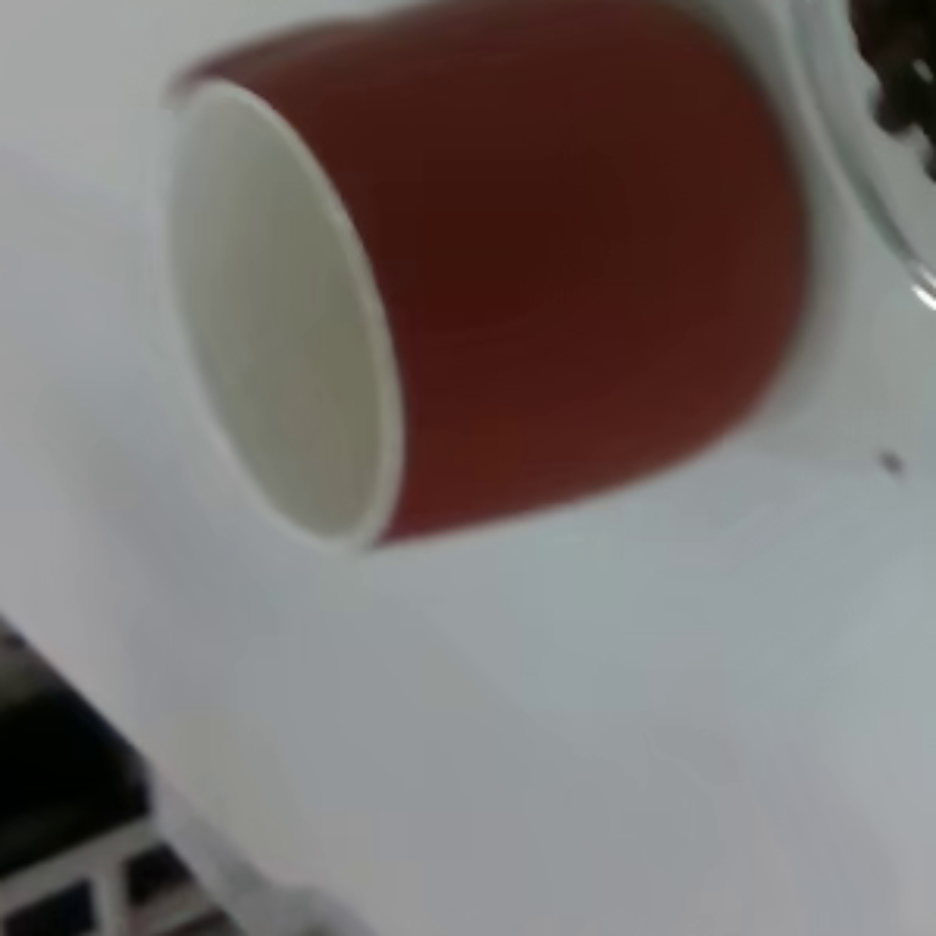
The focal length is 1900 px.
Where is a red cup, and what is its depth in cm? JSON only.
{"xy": [489, 226], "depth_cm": 29.2}
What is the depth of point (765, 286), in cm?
32.5
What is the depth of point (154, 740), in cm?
68.8
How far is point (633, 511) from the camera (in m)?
0.407
